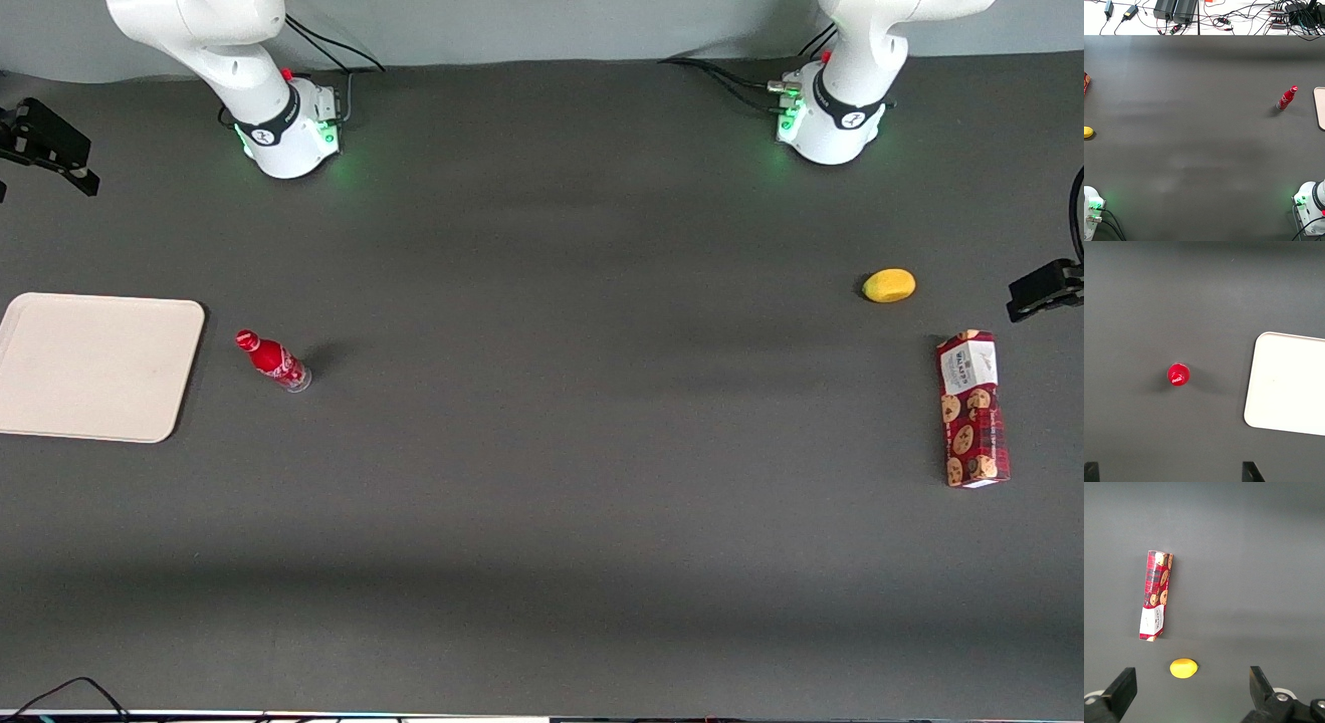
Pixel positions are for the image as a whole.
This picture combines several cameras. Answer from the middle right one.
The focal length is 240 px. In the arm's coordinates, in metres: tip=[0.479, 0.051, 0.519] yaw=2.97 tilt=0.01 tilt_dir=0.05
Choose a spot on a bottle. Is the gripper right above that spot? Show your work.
Bottle: at (1178, 375)
Spot straight below the gripper: (1182, 377)
Gap right in the picture ≈ -0.006 m
Gap up in the picture ≈ 0.023 m
Picture right, in the arm's axes = (cos(yaw), sin(yaw)) = (cos(2.97), sin(2.97)) = (-0.985, 0.171)
Picture up, in the arm's axes = (-sin(yaw), cos(yaw)) = (-0.171, -0.985)
Move = gap right × picture right + gap up × picture up = -0.006 × (-0.985, 0.171) + 0.023 × (-0.171, -0.985) = (0.002, -0.024) m
Goal = tip + move = (0.479, 0.051) + (0.002, -0.024) = (0.481, 0.027) m
Length of the move = √(0.002² + (-0.024)²) = 0.024 m
Lined up (within 0.02 m)? 0.024 ≥ 0.02, so no
